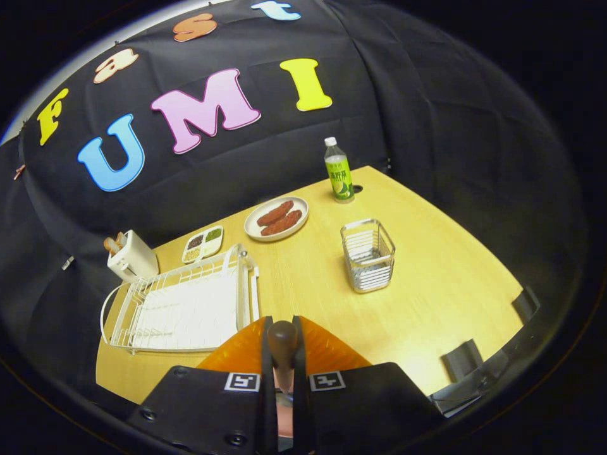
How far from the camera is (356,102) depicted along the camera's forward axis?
736mm

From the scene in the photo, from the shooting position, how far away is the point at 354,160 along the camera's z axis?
2.911 ft

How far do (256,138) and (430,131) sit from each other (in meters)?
0.72

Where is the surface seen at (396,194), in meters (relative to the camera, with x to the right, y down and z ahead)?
(0.274, -0.111, 0.561)

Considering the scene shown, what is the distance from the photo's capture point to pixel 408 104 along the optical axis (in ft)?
2.12

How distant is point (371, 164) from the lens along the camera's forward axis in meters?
0.93

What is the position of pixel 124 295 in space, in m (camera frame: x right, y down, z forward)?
(-0.701, 0.305, 0.545)

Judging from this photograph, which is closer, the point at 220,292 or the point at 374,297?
the point at 374,297

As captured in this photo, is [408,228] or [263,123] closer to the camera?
[408,228]

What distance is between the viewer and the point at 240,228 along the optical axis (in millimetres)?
663

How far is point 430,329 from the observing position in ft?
0.78

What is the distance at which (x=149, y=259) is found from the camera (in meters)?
0.54

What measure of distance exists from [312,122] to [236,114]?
301mm

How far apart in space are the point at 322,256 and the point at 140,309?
1.902 ft

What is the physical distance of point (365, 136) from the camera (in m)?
0.84

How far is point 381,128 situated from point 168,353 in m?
1.24

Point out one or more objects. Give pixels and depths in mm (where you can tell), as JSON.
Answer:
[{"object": "orange ribbed plate", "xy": [237, 355], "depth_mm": 82}, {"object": "white wire dish rack", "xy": [184, 309]}, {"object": "metal wire basket", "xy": [368, 254]}, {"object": "small divided dish", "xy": [203, 243], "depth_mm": 616}, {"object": "green-labelled bottle", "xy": [338, 170], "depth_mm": 530}, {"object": "spoon", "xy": [282, 336]}]

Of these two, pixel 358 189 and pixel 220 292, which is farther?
pixel 358 189
